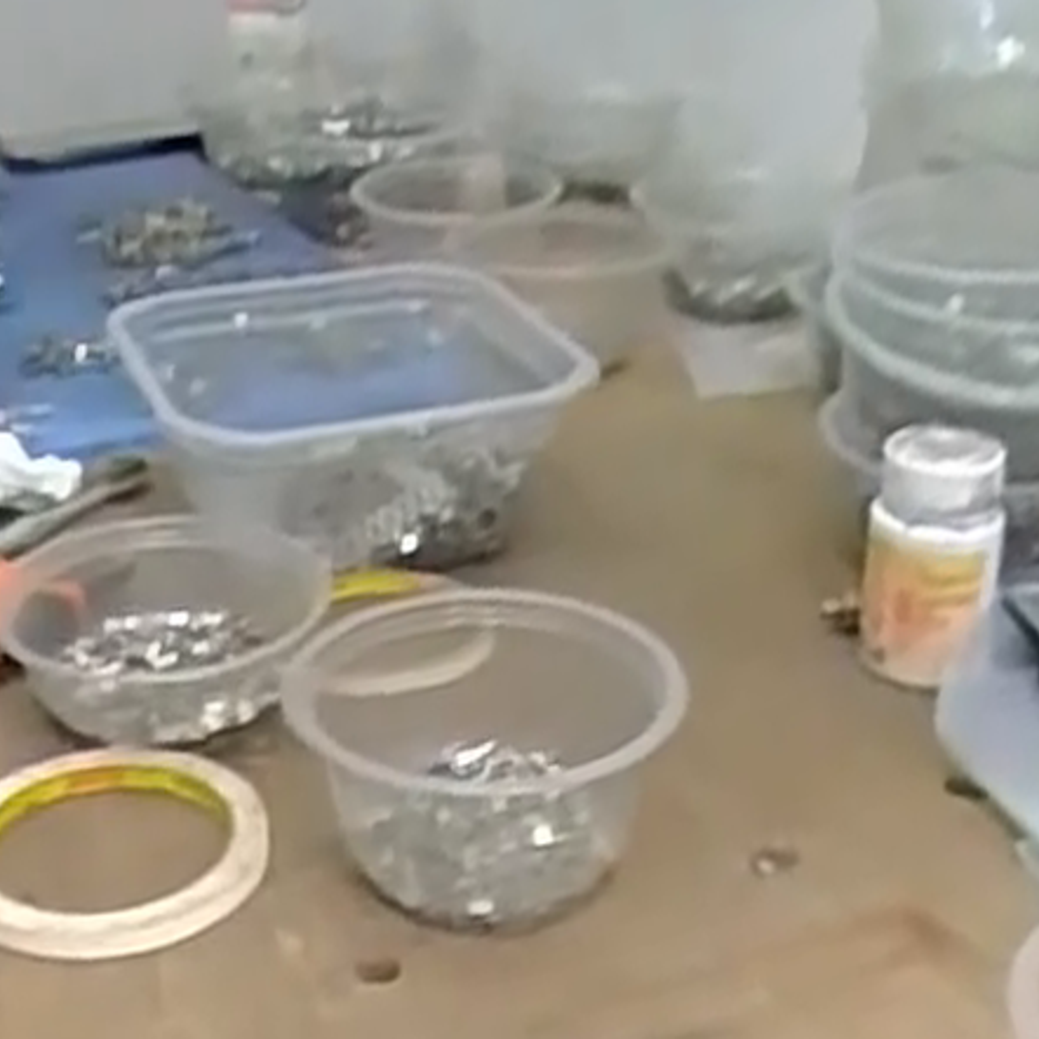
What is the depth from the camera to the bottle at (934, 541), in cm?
65.8
